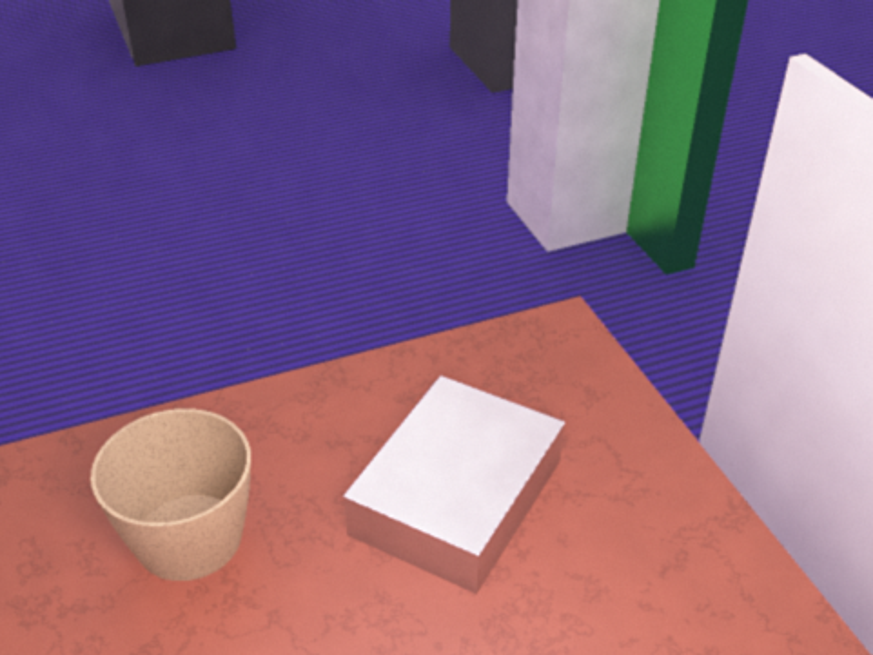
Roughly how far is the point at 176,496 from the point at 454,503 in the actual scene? 0.28 m
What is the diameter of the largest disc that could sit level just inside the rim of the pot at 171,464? 0.14 m
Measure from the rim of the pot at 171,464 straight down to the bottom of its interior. 0.10 m
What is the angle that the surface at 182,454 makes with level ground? 79 deg
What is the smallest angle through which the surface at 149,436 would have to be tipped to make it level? 81 deg
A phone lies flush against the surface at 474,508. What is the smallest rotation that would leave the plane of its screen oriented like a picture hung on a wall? 90 deg
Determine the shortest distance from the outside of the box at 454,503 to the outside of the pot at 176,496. 0.09 m
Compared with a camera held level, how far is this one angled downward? 40 deg
